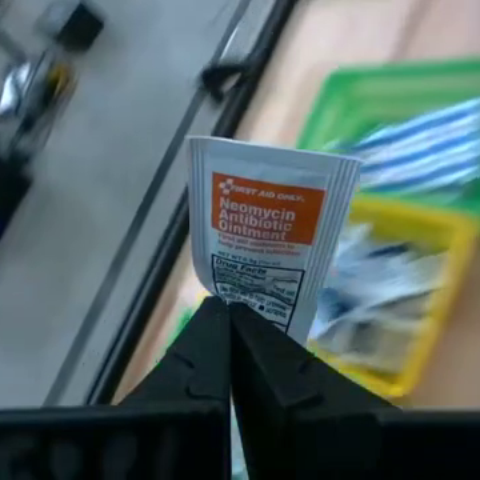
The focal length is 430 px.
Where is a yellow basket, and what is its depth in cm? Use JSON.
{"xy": [436, 228], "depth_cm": 26.6}
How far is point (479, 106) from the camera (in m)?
0.282
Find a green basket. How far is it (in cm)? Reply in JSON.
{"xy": [371, 98], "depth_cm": 35.3}
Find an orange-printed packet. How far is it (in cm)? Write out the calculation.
Location: (271, 194)
Edges: (190, 231), (332, 250)
Size in the image = √((332 - 190)² + (250 - 231)²) = 143 px
Real size ≈ 3.1 cm
Depth = focal length × real size / size in the image = 430 × 3.1 / 143 = 9.3 cm
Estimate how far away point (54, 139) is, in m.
2.757
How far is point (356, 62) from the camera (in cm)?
41.5
